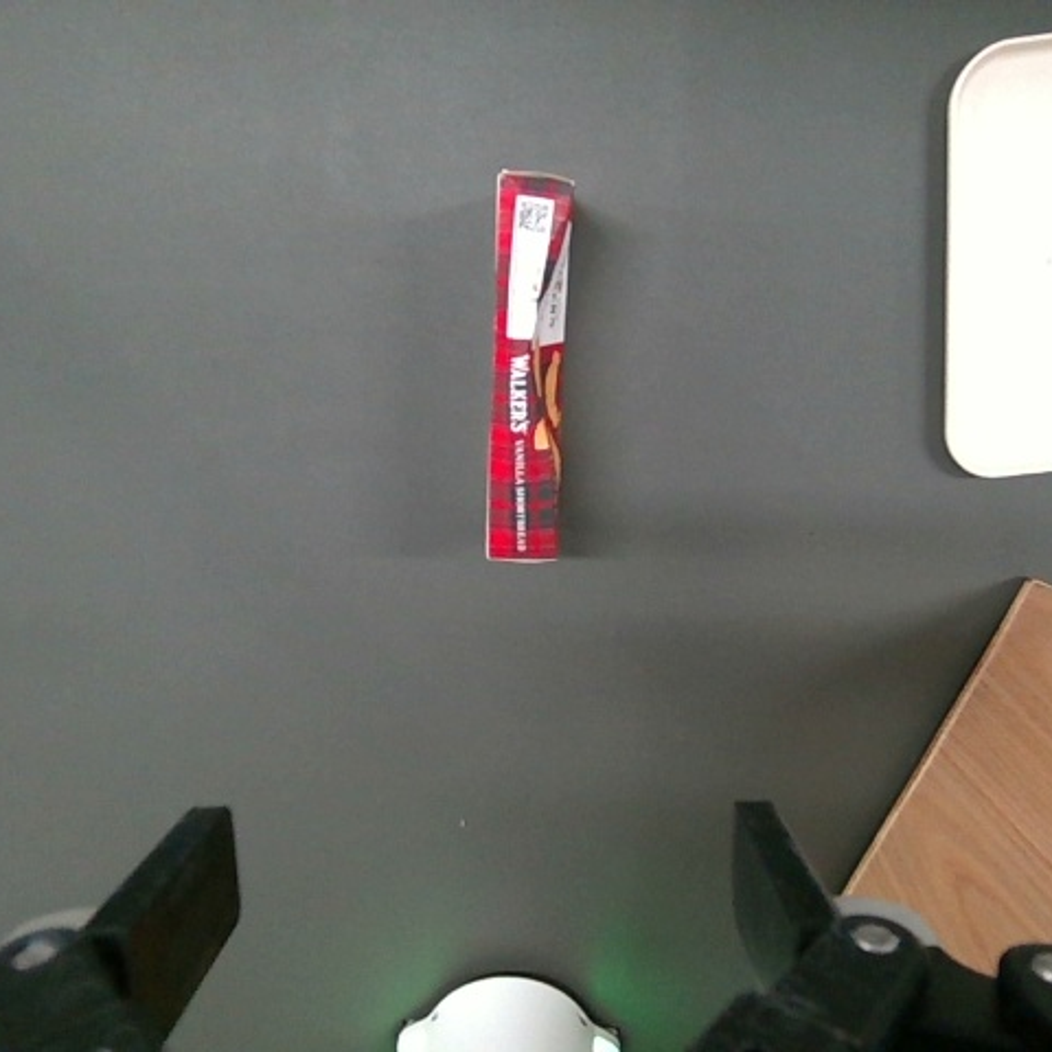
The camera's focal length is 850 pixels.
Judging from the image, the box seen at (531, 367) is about 8 inches long.
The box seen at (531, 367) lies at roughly 19 inches from the camera.
